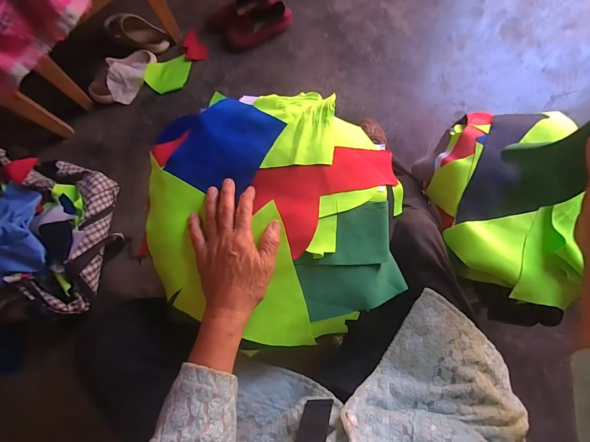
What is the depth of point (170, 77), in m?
0.98
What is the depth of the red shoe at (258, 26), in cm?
97.5
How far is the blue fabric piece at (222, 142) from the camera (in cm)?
42.7
